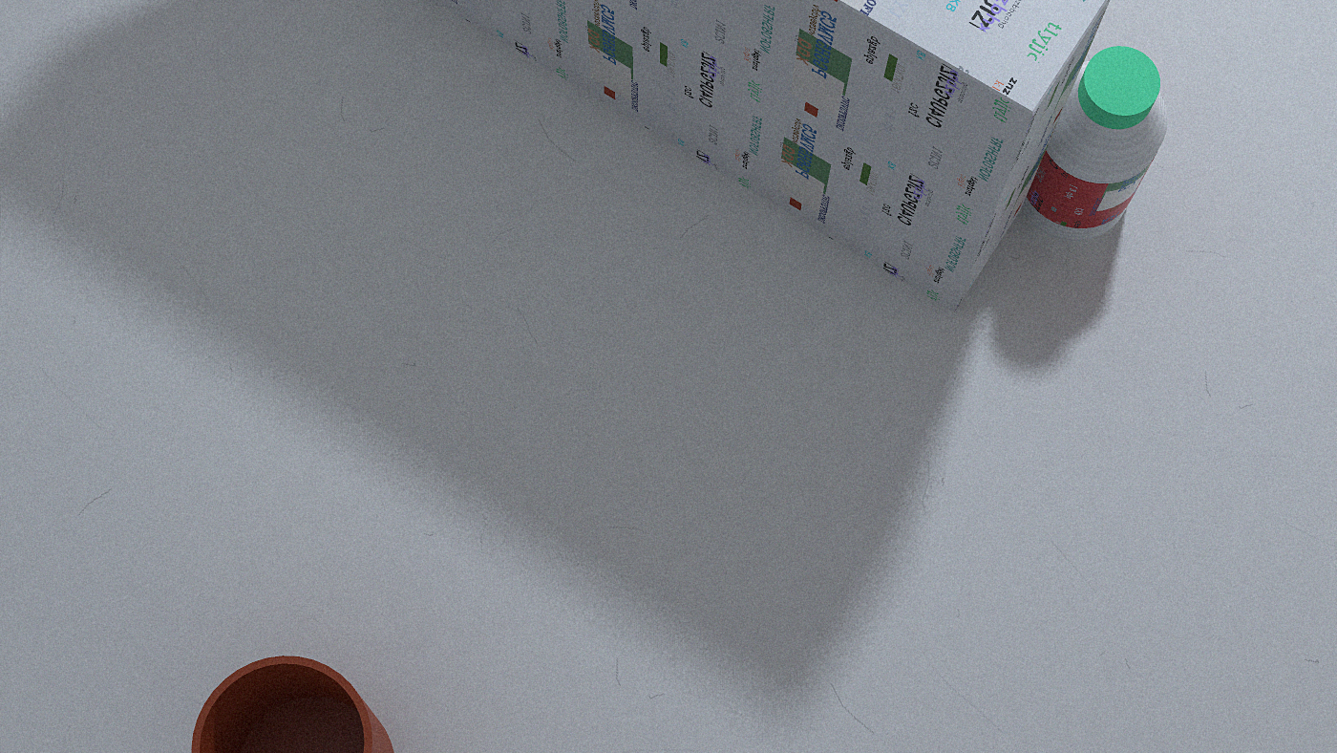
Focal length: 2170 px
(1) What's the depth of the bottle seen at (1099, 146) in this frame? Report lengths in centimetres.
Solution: ~86.7 cm
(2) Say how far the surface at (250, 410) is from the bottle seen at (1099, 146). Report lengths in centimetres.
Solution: ~36.9 cm
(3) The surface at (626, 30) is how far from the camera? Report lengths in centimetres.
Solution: ~88.2 cm
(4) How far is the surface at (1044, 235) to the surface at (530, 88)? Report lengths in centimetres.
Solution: ~23.6 cm
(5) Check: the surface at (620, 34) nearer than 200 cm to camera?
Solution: yes
